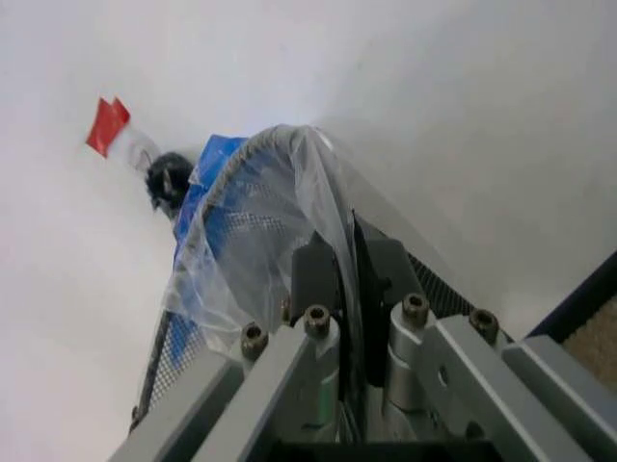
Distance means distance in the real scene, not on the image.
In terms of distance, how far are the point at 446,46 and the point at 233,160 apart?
0.289m

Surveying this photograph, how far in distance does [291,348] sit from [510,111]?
41.5 cm

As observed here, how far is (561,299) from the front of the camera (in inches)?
19.09

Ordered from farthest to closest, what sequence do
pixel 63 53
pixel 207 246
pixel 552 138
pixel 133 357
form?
pixel 133 357 → pixel 552 138 → pixel 63 53 → pixel 207 246

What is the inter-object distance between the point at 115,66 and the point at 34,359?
0.394 meters

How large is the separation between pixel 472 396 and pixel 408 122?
34.8cm

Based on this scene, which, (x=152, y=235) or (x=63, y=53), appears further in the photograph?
(x=152, y=235)

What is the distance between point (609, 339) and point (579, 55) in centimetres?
32.4

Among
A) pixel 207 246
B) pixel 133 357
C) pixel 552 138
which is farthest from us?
pixel 133 357

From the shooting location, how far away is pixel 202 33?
337mm

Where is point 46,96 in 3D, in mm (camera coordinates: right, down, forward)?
(-297, -116, 354)

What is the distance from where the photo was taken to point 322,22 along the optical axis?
337 mm

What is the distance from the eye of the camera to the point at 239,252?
21.7 cm

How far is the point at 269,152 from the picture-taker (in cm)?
16.7

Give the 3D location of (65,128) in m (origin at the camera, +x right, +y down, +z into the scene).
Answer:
(-0.286, -0.092, 0.367)

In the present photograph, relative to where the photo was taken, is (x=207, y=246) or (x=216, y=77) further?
(x=216, y=77)

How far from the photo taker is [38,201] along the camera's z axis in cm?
39.8

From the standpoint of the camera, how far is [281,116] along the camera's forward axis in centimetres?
37.2

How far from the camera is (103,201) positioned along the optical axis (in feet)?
1.318

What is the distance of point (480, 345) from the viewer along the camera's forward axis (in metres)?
0.072

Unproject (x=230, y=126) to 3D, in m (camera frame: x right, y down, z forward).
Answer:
(-0.089, -0.094, 0.373)

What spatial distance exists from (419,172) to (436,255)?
0.322ft

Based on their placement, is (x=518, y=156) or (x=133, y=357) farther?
(x=133, y=357)
